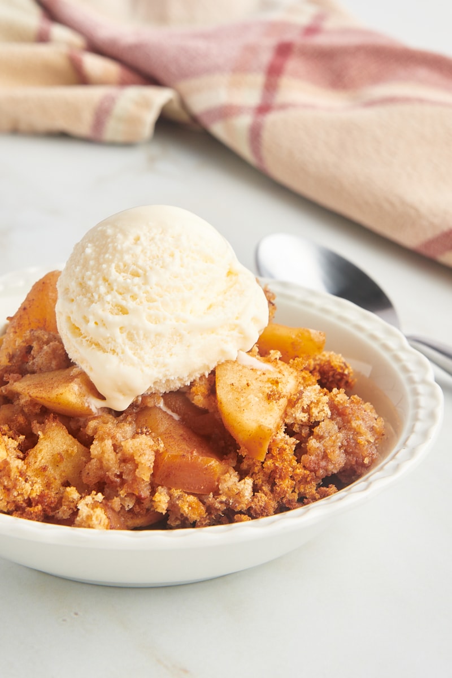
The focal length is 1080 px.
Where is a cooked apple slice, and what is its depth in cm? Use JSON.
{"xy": [253, 400], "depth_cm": 29.1}
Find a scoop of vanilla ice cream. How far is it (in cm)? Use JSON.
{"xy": [156, 302], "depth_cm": 30.0}
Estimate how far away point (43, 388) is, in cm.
29.5
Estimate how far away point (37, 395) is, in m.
0.293
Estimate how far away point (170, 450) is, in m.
0.284
